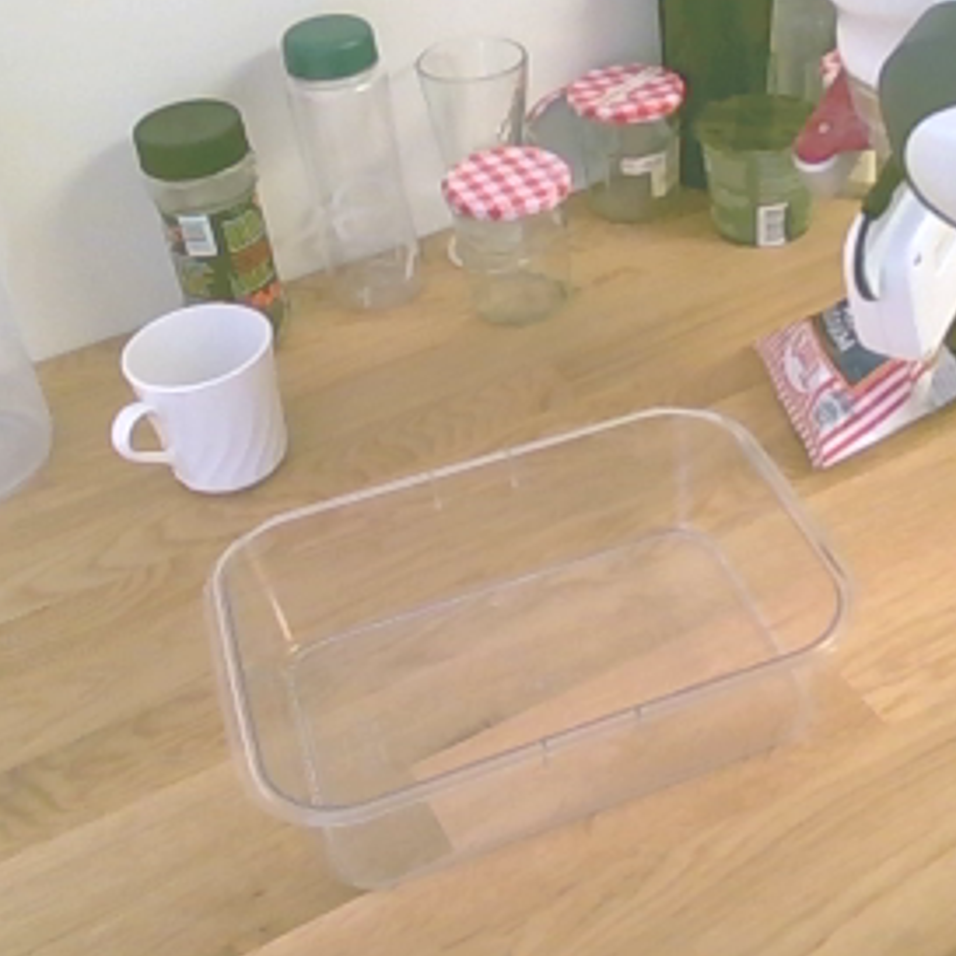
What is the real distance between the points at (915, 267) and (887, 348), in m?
0.049
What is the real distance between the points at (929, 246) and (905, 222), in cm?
1.8
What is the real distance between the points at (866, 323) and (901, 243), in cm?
5.0
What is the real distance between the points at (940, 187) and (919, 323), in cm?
15.8
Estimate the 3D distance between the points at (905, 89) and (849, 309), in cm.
18.1
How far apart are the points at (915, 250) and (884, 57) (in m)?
0.085
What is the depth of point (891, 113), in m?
0.485
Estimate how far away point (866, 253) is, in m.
0.601
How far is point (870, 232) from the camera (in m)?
0.600
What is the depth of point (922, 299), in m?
0.626
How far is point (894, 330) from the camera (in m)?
0.632
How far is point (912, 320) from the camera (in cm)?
62.4
